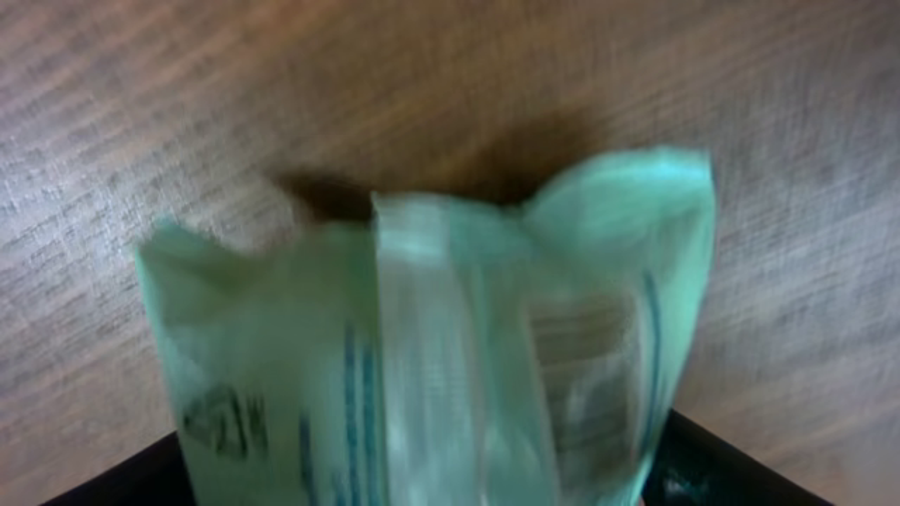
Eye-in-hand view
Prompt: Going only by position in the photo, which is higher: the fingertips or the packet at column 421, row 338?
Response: The packet at column 421, row 338 is higher in the photo.

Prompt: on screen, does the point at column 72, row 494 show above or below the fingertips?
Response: In the 2D image, the point at column 72, row 494 is below the fingertips.

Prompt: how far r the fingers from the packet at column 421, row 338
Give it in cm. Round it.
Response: The straight-line distance between the gripper tips and the packet at column 421, row 338 is 4 cm.

